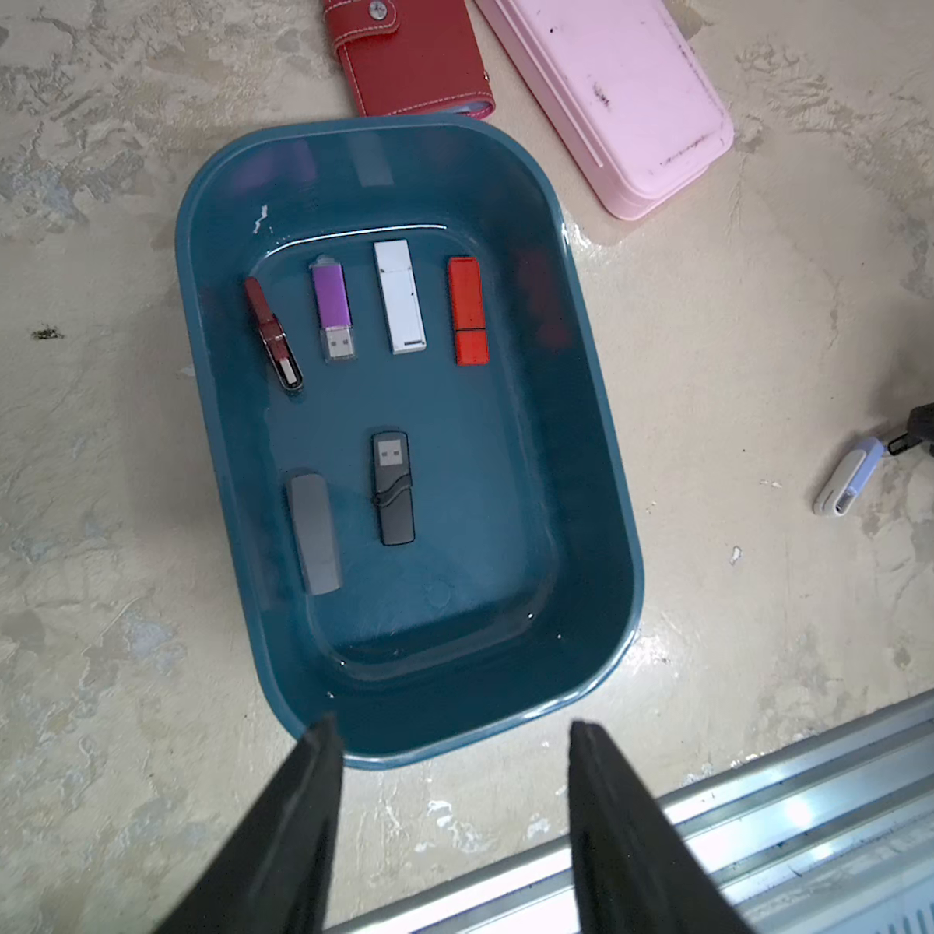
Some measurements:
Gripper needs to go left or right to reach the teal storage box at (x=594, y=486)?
right
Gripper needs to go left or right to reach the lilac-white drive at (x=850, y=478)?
right
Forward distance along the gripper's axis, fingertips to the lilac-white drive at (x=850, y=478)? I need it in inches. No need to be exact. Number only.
9
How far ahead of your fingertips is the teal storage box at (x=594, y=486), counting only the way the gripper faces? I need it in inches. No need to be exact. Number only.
6
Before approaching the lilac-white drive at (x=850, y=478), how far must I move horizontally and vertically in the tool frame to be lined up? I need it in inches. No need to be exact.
right: 10, down: 3
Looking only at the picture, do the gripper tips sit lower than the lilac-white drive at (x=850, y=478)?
yes
